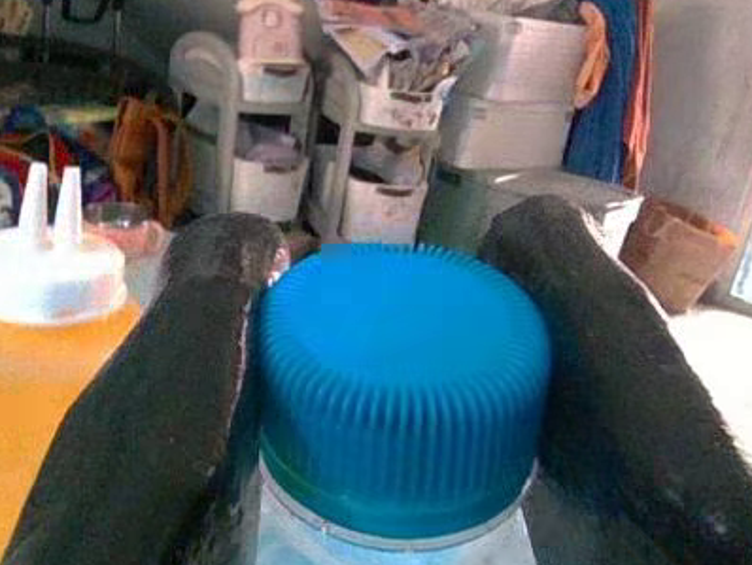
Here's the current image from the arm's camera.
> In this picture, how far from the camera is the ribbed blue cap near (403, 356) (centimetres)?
about 6.9 cm
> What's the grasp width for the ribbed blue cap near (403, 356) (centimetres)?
about 2.5 cm
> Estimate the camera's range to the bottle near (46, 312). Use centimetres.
about 18.4 cm
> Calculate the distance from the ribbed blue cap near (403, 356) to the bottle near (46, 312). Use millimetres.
about 137 mm
